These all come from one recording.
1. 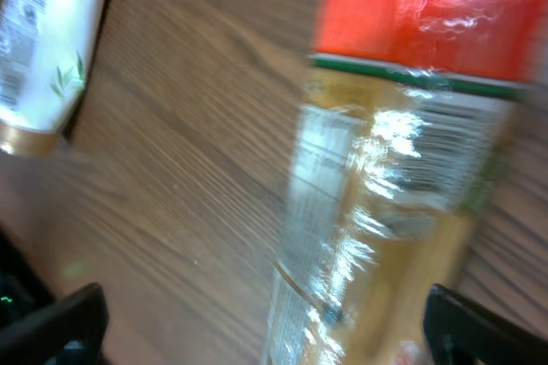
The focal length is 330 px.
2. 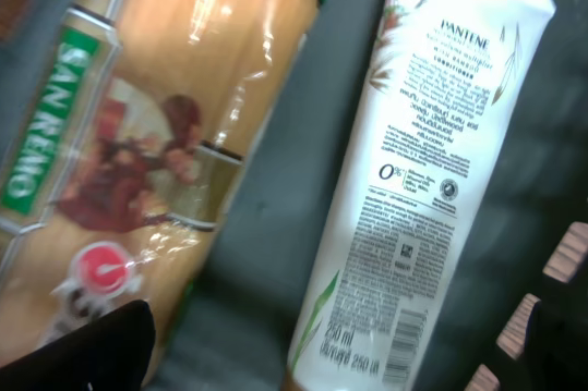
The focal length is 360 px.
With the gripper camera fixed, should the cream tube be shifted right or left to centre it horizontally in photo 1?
right
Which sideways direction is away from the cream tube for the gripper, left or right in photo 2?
left
